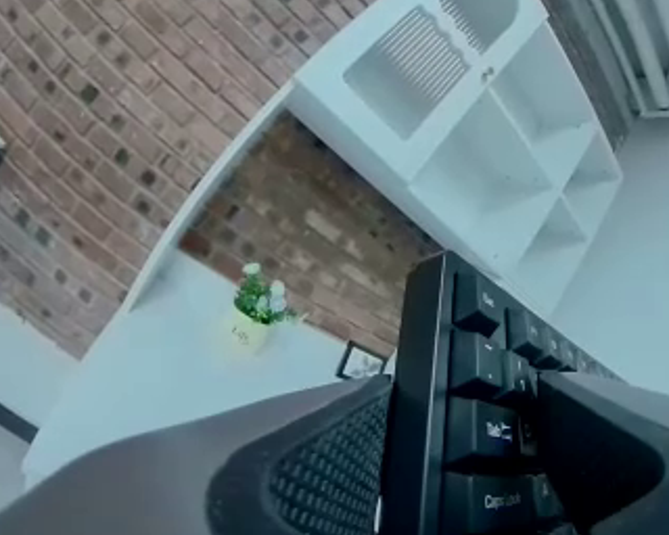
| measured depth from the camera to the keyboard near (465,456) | 9.1 centimetres |
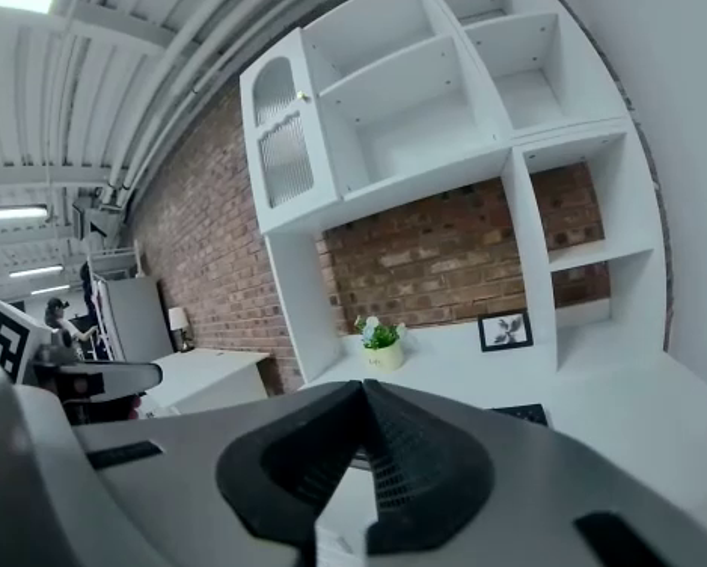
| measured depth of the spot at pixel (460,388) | 50.4 centimetres |
